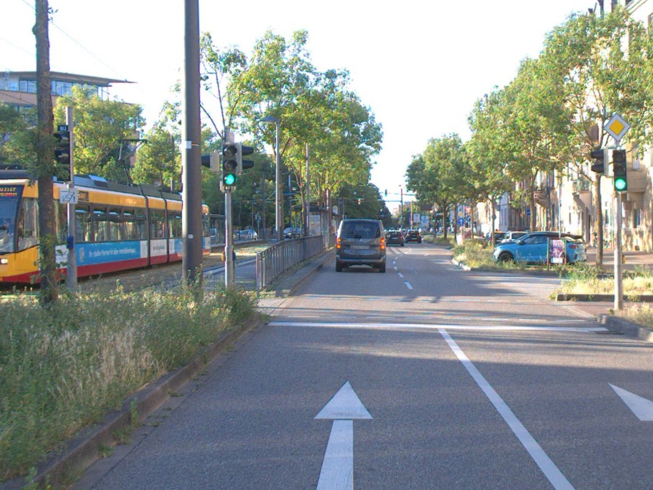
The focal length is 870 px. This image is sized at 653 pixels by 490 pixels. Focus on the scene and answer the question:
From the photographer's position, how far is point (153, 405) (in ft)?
24.5

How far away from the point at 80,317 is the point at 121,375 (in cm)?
92

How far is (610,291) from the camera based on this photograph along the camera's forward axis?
783 inches

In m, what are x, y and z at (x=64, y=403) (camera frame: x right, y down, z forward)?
(-1.89, 1.09, 6.50)

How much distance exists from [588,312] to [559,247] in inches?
607

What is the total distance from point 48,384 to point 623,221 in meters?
56.4

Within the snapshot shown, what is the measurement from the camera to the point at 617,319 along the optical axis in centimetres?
1455

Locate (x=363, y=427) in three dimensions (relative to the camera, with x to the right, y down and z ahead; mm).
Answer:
(299, 1390, 6972)

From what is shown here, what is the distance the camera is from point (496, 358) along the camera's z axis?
10720 mm

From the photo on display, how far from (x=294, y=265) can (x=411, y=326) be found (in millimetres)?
16307

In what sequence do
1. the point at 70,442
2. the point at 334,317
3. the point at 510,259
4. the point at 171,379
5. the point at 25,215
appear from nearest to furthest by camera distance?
the point at 70,442 → the point at 171,379 → the point at 334,317 → the point at 25,215 → the point at 510,259

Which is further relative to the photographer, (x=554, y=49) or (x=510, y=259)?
(x=510, y=259)

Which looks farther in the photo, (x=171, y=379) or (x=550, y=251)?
(x=550, y=251)

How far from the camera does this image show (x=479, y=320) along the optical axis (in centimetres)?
1536

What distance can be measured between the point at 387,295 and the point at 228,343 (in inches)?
374

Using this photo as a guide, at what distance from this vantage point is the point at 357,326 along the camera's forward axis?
1419 cm

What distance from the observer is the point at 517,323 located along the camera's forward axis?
14.8 m

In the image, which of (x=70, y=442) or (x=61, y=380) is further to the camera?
(x=61, y=380)

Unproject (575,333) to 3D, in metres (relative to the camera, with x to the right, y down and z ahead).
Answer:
(3.91, 1.33, 13.44)

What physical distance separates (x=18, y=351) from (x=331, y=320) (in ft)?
26.3

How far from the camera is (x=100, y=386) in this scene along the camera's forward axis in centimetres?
615

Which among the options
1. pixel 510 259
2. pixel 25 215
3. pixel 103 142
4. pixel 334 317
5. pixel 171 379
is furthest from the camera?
pixel 103 142

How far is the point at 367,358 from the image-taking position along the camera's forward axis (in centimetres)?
1067
